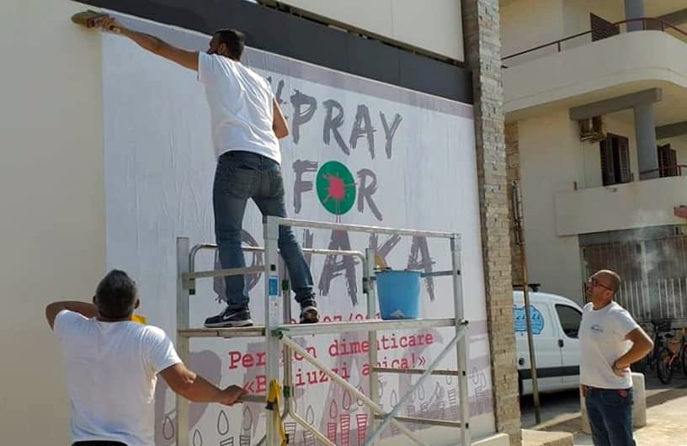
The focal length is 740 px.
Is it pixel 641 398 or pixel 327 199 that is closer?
pixel 327 199

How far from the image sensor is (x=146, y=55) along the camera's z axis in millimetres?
5387

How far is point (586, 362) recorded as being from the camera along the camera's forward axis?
592 centimetres

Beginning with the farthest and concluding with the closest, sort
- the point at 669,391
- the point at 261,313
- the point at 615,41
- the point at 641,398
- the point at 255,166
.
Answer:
the point at 615,41 → the point at 669,391 → the point at 641,398 → the point at 261,313 → the point at 255,166

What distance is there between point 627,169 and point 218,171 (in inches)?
649

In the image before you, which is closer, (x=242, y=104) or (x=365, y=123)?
(x=242, y=104)

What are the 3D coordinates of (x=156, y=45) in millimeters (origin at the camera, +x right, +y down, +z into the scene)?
(-1072, -1014, 4238)

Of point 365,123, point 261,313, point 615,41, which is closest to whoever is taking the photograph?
point 261,313

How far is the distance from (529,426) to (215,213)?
298 inches

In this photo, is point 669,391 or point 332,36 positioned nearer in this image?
point 332,36

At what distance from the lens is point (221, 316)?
13.5ft

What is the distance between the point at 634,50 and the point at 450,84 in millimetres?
9483

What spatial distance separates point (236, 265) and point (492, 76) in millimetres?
5239

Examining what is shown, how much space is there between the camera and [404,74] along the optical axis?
24.8ft

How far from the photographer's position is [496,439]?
25.5ft

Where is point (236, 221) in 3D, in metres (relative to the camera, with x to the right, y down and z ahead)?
(-0.60, -0.01, 4.15)

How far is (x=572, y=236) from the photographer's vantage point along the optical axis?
55.7 ft

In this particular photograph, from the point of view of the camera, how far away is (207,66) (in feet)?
13.8

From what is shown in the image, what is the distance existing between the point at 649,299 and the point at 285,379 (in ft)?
45.1

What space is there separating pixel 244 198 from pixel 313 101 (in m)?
2.64

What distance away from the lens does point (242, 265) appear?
4.18 metres

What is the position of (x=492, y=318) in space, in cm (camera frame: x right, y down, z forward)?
(161, 104, 803)

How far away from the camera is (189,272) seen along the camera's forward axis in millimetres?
4527
